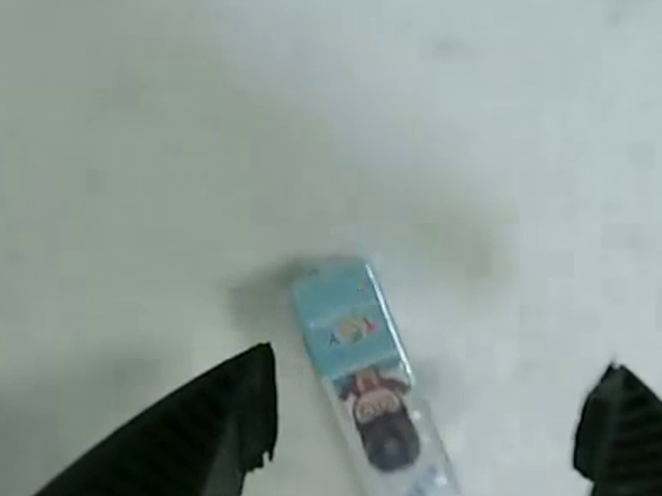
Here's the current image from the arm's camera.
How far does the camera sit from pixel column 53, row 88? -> Depth: 14.6cm.
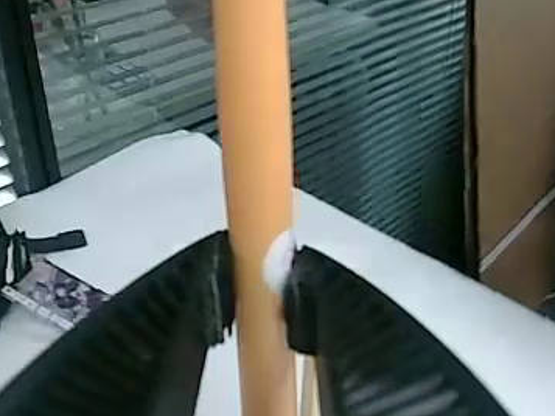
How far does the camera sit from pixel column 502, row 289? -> Depth: 133.7cm.
